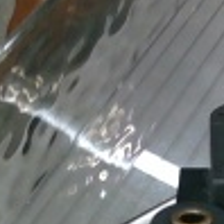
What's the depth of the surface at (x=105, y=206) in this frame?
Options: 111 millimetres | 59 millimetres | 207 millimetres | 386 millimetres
207 millimetres
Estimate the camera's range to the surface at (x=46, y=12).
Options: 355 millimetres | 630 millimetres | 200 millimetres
200 millimetres
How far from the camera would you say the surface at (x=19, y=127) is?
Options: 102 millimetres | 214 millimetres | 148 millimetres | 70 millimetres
214 millimetres
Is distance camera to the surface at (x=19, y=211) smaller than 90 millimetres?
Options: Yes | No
No
